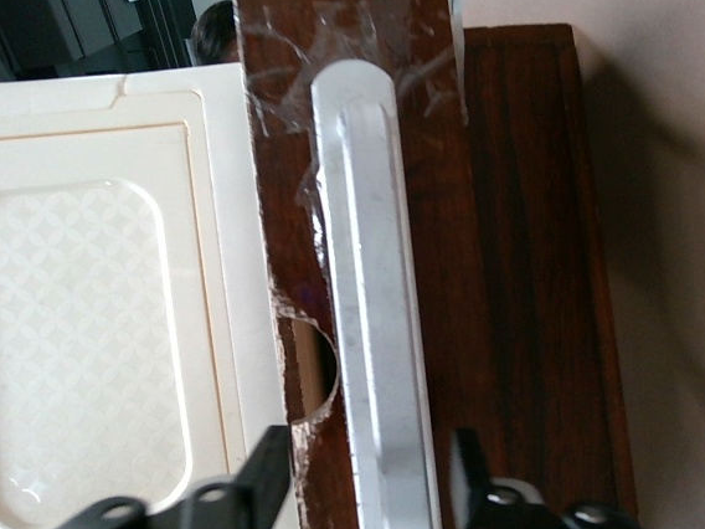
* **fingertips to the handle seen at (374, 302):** Right by 4 mm; up by 44 mm; back by 5 mm
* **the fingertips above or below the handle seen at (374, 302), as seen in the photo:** Below
